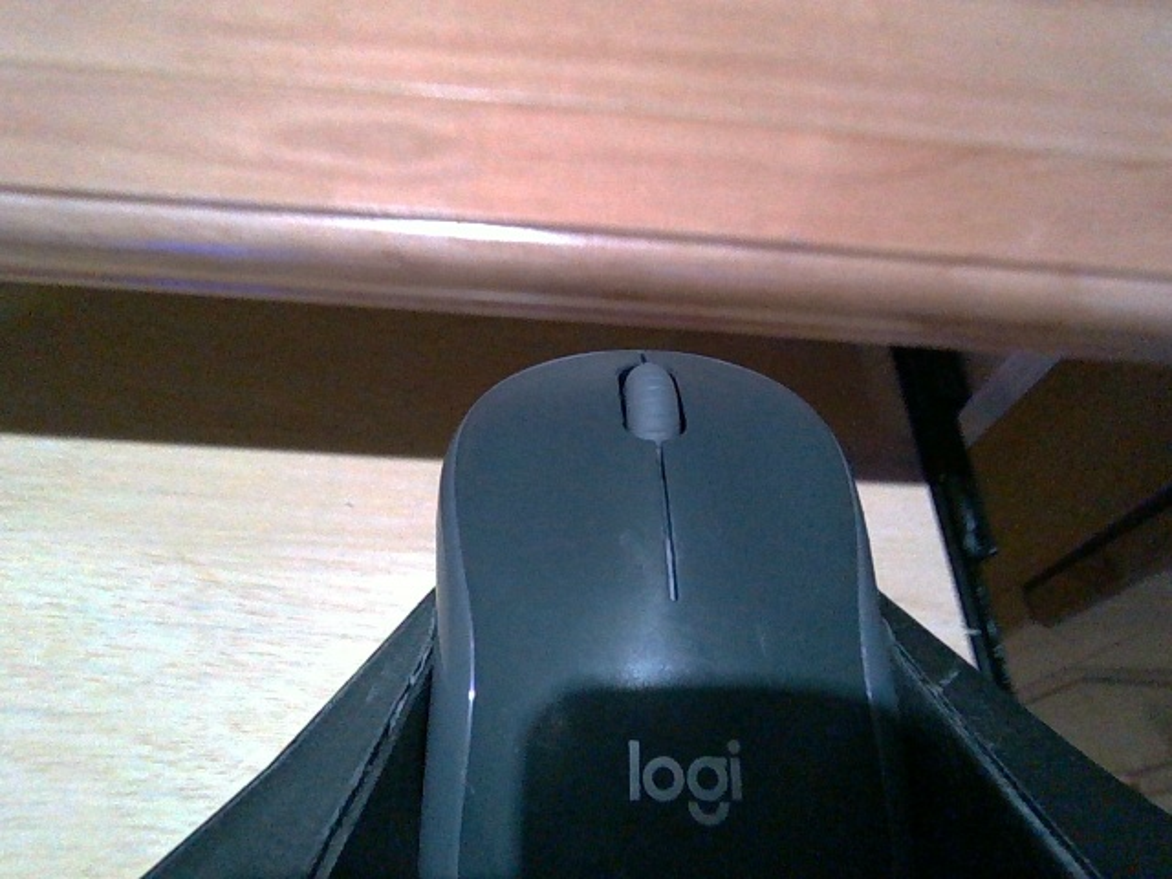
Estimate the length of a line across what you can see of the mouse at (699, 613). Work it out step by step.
Actual size ≈ 5.1 cm
Opposite edges: (437, 615), (878, 612)
Size in pixels = √((878 - 437)² + (615 - 612)²) = 441 px
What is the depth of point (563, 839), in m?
0.068
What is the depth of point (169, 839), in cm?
14.3
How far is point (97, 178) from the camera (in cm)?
13.3
